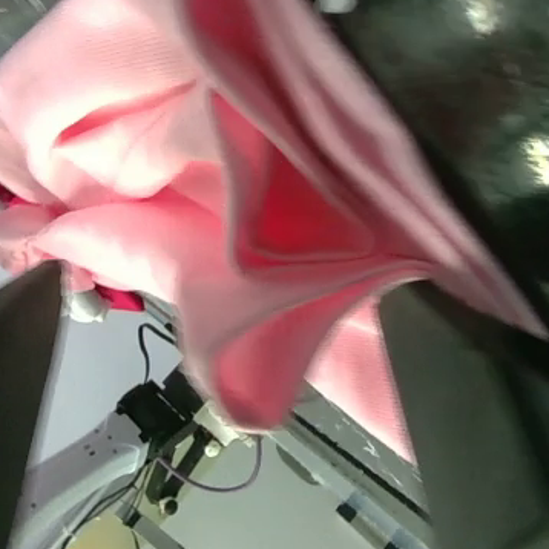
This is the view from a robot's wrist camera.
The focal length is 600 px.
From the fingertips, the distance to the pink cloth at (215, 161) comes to 35 mm.
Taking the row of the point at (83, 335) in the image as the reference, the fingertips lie above it.
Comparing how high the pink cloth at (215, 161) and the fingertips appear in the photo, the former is higher.
